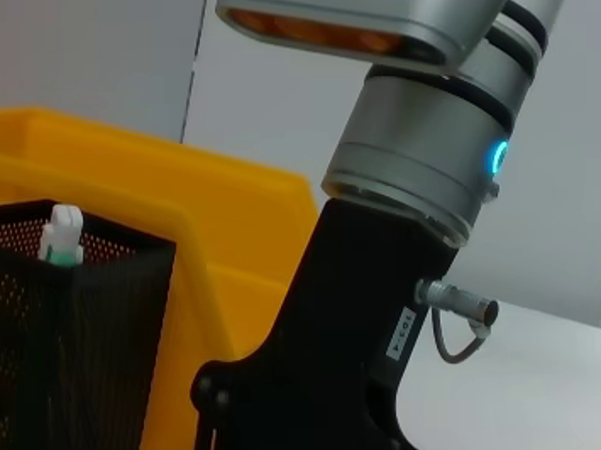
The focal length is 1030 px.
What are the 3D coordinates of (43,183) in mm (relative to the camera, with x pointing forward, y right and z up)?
(455, -113, 18)

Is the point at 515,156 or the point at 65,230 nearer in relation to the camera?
the point at 65,230

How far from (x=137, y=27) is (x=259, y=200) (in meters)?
0.33

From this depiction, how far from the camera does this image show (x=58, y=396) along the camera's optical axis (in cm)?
38.1

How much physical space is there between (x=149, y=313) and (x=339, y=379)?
114 millimetres

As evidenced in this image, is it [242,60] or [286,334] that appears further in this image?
[242,60]

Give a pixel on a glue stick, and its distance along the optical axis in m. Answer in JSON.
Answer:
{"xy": [63, 234], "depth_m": 0.364}

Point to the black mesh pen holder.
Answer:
(29,379)

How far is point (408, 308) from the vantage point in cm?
33.6

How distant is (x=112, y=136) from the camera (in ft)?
1.94

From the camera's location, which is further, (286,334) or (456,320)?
(456,320)

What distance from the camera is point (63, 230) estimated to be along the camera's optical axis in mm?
363

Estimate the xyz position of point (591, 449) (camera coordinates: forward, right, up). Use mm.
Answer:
(590, 163, -125)

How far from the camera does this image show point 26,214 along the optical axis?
439mm

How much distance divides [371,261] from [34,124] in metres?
0.34

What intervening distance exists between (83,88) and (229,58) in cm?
18.7

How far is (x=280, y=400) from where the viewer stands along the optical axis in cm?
33.8

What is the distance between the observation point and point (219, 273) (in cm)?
57.5

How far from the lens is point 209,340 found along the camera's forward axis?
1.439 feet
